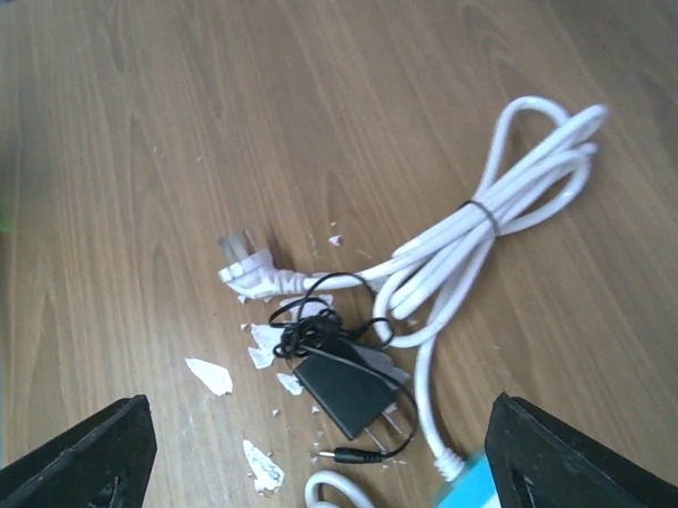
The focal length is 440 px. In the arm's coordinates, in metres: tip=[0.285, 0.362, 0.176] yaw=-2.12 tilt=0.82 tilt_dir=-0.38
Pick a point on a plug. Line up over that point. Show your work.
Plug: at (252, 274)
Where the gripper would land: (374, 428)
Error right in the picture ≈ -0.070 m
Error up in the picture ≈ 0.091 m
Picture right, in the arm's axes = (cos(yaw), sin(yaw)) = (cos(-2.12), sin(-2.12)) = (-0.522, -0.853)
Picture up, in the arm's axes = (-sin(yaw), cos(yaw)) = (0.853, -0.522)
Move = error right × picture right + error up × picture up = -0.070 × (-0.522, -0.853) + 0.091 × (0.853, -0.522) = (0.114, 0.012) m
Goal = tip + move = (0.285, 0.362) + (0.114, 0.012) = (0.399, 0.374) m
Length of the move = √(0.114² + 0.012²) = 0.115 m
Lined up already (within 0.02 m)? 0.115 ≥ 0.02, so no
